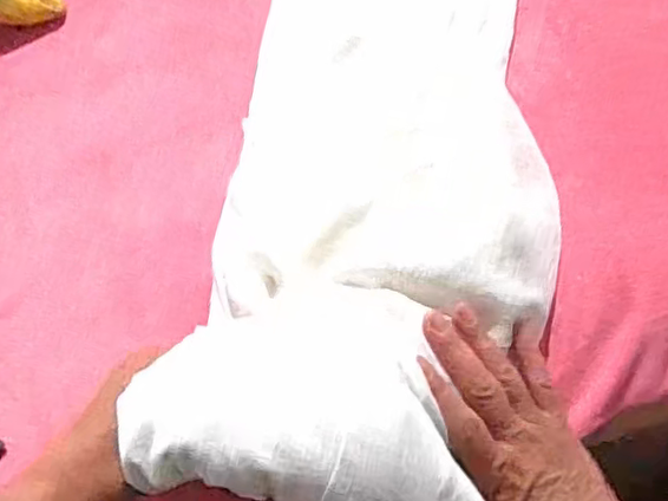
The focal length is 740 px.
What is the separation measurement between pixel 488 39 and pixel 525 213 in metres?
0.194

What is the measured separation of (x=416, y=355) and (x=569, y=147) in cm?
23.2

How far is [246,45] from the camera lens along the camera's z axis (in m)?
0.661

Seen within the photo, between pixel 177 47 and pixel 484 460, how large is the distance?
17.86 inches

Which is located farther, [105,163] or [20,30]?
[20,30]

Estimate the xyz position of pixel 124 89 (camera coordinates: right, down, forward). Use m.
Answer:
(-0.181, -0.140, 0.660)

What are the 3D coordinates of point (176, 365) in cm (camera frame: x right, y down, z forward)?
(-8.1, 5.9, 38.6)

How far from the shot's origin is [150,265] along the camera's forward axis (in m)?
0.552

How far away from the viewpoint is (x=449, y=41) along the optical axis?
0.621m

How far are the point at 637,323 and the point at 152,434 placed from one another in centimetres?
32.0

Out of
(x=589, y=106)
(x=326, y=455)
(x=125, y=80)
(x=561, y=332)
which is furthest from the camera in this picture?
(x=125, y=80)

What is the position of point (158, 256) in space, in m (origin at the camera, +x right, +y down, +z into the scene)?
(-0.129, 0.005, 0.556)

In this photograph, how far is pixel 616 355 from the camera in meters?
0.488

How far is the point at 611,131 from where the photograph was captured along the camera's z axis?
555 millimetres

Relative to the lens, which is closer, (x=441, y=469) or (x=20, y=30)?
(x=441, y=469)

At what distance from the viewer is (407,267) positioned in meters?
0.465

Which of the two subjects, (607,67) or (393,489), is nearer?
(393,489)

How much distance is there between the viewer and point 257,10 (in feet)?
2.238

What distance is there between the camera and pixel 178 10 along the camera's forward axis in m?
0.696

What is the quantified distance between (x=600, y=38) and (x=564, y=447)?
351 millimetres

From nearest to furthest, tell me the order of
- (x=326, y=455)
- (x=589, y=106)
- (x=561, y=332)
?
(x=326, y=455) < (x=561, y=332) < (x=589, y=106)

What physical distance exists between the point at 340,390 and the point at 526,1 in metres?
0.427

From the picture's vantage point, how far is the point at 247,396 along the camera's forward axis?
37.6 centimetres
